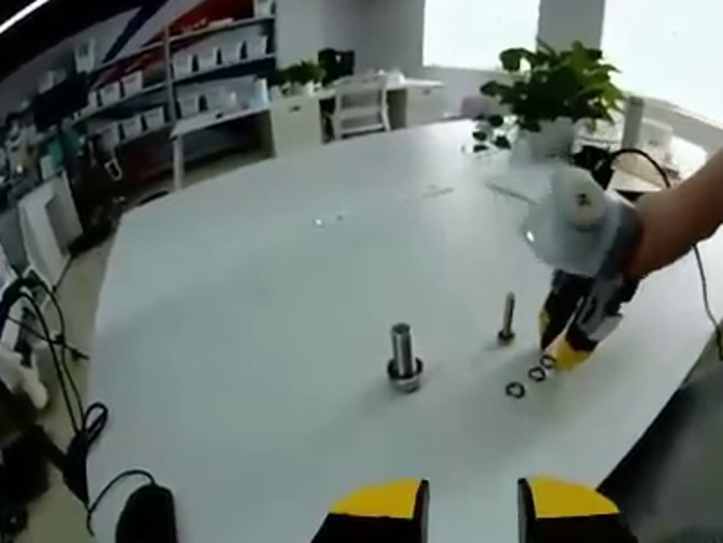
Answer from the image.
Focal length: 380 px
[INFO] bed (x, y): not in frame
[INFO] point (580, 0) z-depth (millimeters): 2048
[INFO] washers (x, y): (517, 389)
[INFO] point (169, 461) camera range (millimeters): 317
